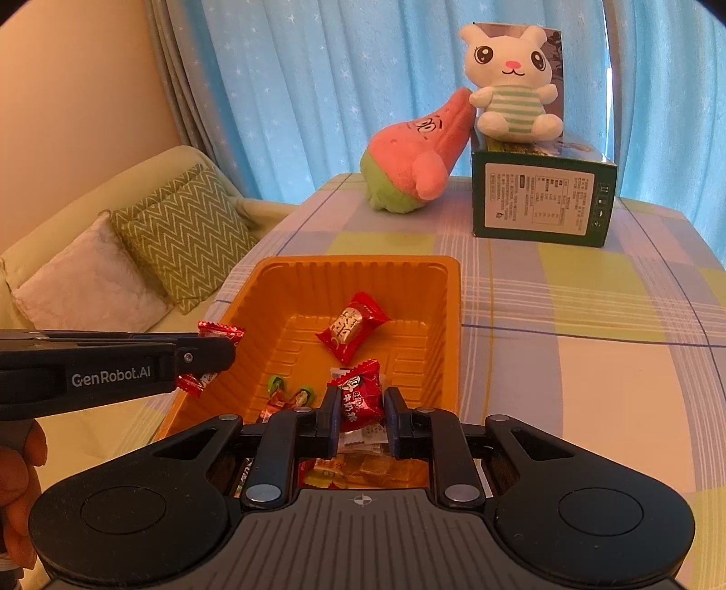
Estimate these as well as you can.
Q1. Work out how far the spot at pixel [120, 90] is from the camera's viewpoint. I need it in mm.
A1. About 920 mm.

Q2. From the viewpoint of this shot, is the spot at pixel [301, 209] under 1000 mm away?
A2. Yep.

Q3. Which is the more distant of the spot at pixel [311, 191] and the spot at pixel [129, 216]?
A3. The spot at pixel [311, 191].

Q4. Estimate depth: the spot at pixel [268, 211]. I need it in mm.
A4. About 1105 mm.

